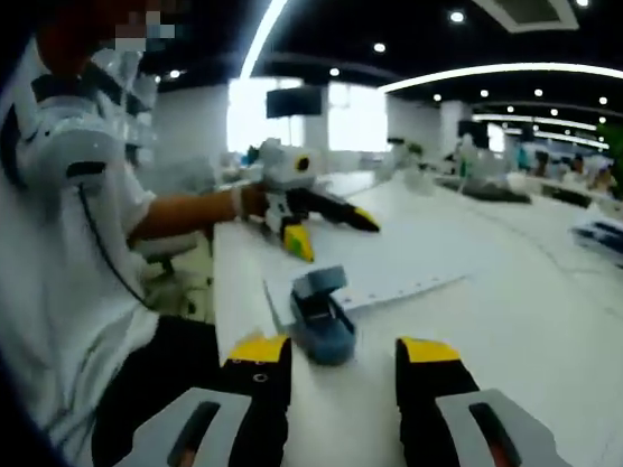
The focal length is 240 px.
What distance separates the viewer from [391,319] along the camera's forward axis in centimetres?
15.7

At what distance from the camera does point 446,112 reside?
183.47 inches

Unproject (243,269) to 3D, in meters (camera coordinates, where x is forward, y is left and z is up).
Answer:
(0.246, 0.073, -0.038)

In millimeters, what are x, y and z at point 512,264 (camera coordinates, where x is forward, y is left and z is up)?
(203, -232, -38)

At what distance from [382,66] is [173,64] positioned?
3933 millimetres

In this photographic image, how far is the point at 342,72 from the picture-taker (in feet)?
13.86

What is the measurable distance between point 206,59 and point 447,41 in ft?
12.71

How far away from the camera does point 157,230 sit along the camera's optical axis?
40.8cm

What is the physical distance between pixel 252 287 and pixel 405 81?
17.912 feet

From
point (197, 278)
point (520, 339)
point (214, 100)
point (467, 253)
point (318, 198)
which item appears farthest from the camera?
point (214, 100)

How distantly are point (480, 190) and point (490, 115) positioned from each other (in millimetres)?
5832

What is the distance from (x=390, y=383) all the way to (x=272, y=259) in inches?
7.54

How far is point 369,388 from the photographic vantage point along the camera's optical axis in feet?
0.34

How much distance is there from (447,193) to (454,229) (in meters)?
0.39

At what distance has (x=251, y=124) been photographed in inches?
163.94

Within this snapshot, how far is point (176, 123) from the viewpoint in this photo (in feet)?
12.09

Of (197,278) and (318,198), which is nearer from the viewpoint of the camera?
(318,198)

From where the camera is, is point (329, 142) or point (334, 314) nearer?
point (334, 314)

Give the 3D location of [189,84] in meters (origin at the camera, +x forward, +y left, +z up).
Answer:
(3.522, 2.461, 2.843)

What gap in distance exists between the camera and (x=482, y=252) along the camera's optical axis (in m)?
0.24

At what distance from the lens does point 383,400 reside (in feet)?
0.31

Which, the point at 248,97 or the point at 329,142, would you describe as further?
the point at 329,142

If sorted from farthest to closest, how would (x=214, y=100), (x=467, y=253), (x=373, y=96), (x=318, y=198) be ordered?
(x=373, y=96) → (x=214, y=100) → (x=318, y=198) → (x=467, y=253)
